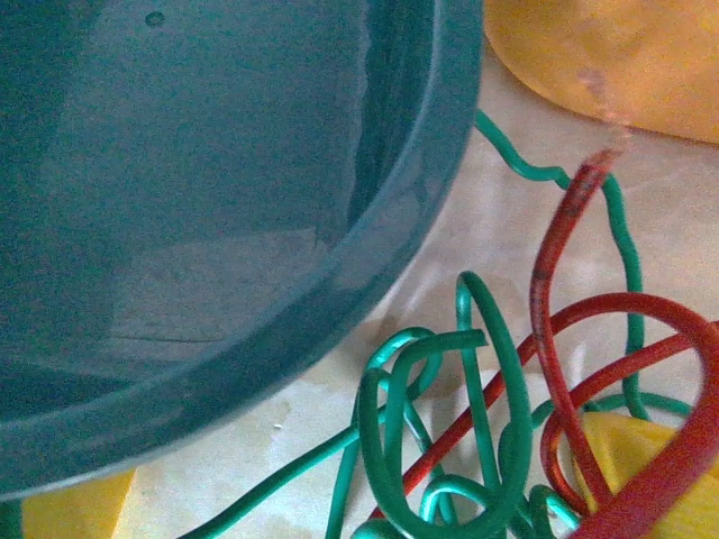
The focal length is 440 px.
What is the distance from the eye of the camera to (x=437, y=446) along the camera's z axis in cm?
9.1

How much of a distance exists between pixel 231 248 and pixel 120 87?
0.06m

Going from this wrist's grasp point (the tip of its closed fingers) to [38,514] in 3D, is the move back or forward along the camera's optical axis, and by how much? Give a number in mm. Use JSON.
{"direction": "back", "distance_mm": 27}

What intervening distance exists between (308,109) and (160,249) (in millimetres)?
54

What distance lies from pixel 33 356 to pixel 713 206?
171mm

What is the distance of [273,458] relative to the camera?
0.312 feet

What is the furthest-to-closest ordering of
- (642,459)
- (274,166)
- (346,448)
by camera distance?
(274,166)
(346,448)
(642,459)

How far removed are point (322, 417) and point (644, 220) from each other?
0.311 feet

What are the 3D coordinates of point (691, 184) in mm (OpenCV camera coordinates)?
(90, -23, 116)

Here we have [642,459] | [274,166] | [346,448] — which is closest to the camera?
[642,459]

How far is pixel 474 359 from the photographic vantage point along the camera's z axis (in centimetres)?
9.1

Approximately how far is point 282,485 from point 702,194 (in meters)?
0.13

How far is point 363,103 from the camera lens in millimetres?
118

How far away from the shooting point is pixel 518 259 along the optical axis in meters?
0.11

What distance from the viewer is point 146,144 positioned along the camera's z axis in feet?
0.39

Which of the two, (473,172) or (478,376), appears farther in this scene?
(473,172)

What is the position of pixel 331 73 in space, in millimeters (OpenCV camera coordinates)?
(-6, -56, 124)

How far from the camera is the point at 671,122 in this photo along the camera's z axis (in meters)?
0.12

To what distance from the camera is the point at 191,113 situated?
12.2 cm

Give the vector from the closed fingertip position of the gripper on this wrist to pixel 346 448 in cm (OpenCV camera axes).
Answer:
(-0.2, 0.3, 0.1)

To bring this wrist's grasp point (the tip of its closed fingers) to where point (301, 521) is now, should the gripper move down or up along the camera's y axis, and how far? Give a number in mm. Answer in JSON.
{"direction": "down", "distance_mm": 17}

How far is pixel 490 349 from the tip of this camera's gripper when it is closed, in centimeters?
3.6

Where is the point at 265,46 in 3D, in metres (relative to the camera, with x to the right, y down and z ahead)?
(-0.025, -0.066, 0.128)

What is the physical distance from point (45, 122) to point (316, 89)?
0.08 meters

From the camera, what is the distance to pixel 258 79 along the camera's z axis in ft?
0.41

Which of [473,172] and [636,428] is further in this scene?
[473,172]

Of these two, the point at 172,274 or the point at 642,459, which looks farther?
the point at 172,274
